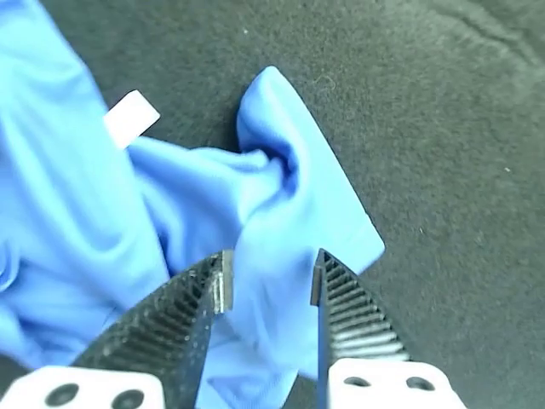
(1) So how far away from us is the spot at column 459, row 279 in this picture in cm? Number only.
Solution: 20.0
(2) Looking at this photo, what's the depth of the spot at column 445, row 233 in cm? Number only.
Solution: 19.1
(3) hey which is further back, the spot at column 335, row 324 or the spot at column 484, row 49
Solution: spot at column 484, row 49
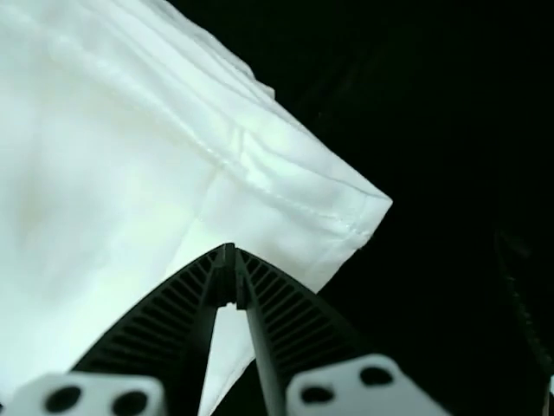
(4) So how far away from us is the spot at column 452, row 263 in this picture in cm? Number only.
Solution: 16.0
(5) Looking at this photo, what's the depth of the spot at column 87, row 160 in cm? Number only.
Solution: 16.3
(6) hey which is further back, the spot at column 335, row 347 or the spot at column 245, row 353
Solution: spot at column 245, row 353
